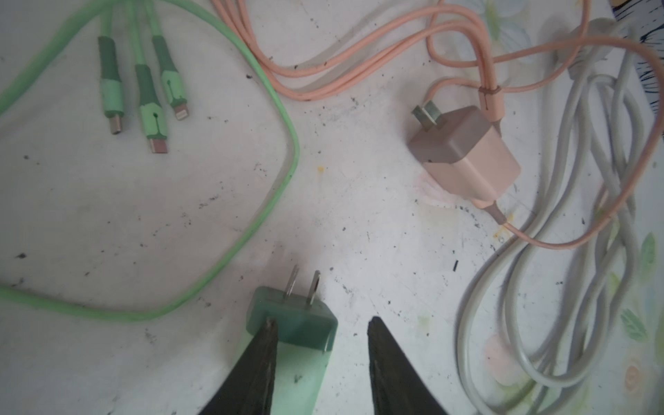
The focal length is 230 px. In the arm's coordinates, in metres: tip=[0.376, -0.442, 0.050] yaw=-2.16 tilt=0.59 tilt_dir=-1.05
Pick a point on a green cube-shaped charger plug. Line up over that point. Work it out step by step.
Green cube-shaped charger plug: pixel (305, 319)
Where the gripper would land: (318, 321)
Gap right in the image ≈ -0.006 m
Gap up in the image ≈ 0.002 m
Image right, in the arm's axes = (cos(yaw), sin(yaw)) = (cos(-2.16), sin(-2.16)) = (-0.556, -0.831)
Image up, in the arm's axes = (-sin(yaw), cos(yaw)) = (0.831, -0.556)
Move = gap right * image right + gap up * image up = -0.006 * (-0.556, -0.831) + 0.002 * (0.831, -0.556) = (0.005, 0.004) m
New position = tip + move = (0.376, -0.442) + (0.005, 0.004) = (0.381, -0.438) m
Length of the move = sqrt(0.005^2 + 0.004^2) = 0.006 m
Lined up to begin with (within 0.02 m)? 0.006 < 0.02, so yes
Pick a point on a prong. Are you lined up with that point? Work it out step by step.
Prong: pixel (316, 274)
Where the gripper would land: (318, 321)
Gap right in the image ≈ 0.006 m
Gap up in the image ≈ 0.012 m
Image right, in the arm's axes = (cos(yaw), sin(yaw)) = (cos(-2.16), sin(-2.16)) = (-0.556, -0.831)
Image up, in the arm's axes = (-sin(yaw), cos(yaw)) = (0.831, -0.556)
Move = gap right * image right + gap up * image up = 0.006 * (-0.556, -0.831) + 0.012 * (0.831, -0.556) = (0.007, -0.012) m
New position = tip + move = (0.376, -0.442) + (0.007, -0.012) = (0.383, -0.454) m
Length of the move = sqrt(0.007^2 + (-0.012)^2) = 0.014 m
Lined up (within 0.02 m)? 0.014 < 0.02, so yes
